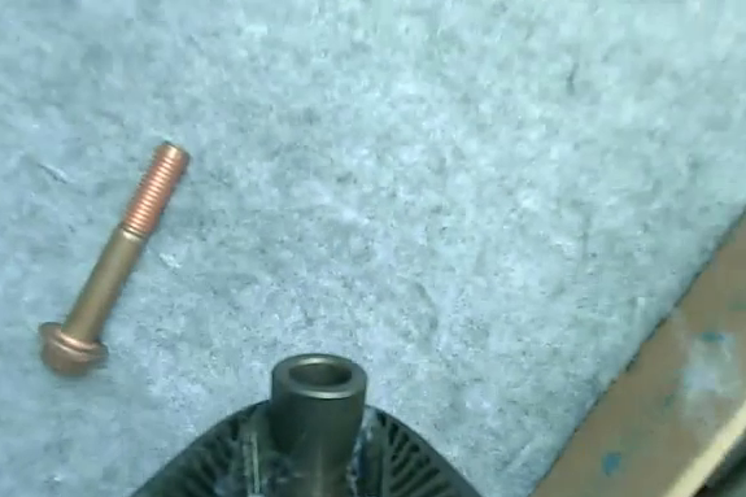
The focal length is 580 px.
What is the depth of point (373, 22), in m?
0.168
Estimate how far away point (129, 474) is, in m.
0.195
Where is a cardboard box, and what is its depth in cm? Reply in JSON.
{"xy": [655, 482], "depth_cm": 15.1}
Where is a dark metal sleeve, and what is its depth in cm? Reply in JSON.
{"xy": [315, 454], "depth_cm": 11.3}
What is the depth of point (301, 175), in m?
0.176
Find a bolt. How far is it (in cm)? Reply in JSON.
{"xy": [114, 260], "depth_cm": 17.2}
